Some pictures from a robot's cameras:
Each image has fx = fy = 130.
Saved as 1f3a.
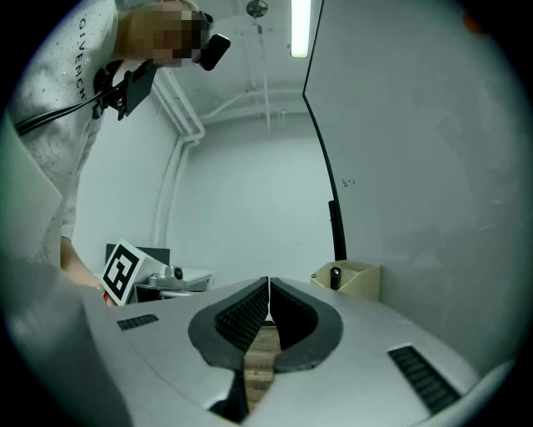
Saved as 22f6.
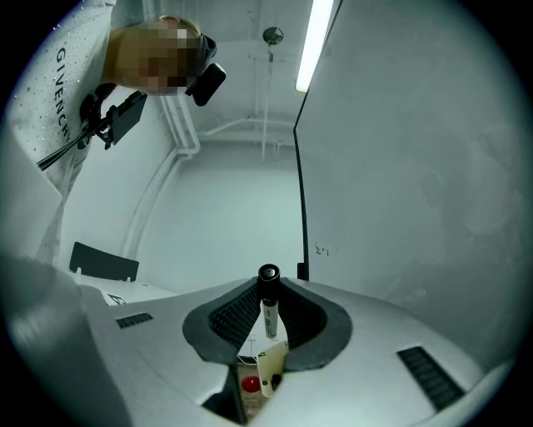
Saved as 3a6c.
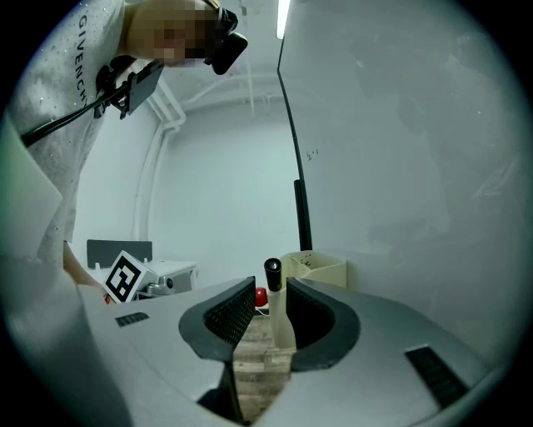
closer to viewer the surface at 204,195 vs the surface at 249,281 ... surface at 249,281
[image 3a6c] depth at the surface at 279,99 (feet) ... 6.0
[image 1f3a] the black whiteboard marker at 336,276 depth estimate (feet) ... 0.5
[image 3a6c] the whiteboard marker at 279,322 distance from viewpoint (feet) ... 0.4
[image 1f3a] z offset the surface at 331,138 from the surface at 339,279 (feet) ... 0.6
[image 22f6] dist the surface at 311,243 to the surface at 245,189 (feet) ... 5.6
